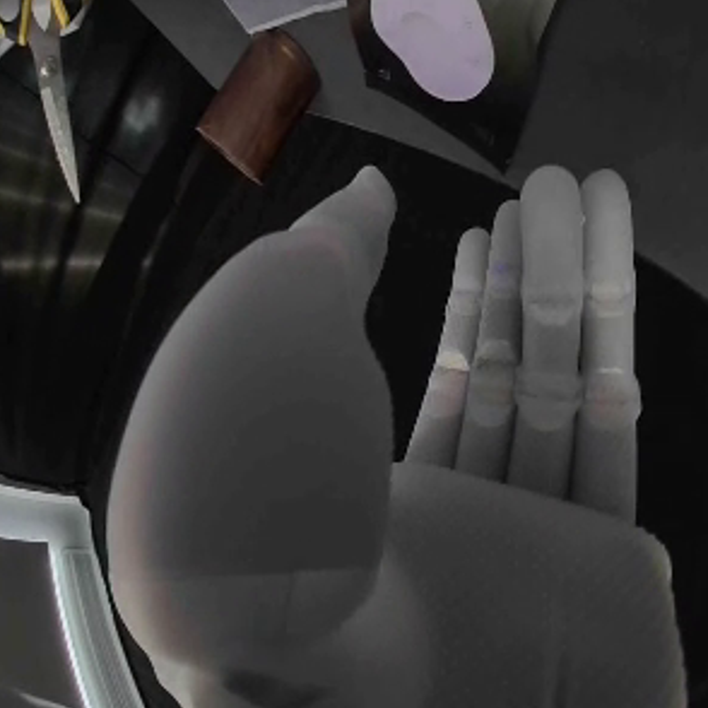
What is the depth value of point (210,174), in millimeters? approx. 1112 millimeters
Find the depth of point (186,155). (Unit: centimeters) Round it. approx. 106 centimeters
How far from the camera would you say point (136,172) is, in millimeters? approx. 952 millimeters
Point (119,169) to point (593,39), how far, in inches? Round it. approx. 51 inches
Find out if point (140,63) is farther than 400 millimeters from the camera yes
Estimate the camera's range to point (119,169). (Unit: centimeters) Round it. approx. 90 centimeters
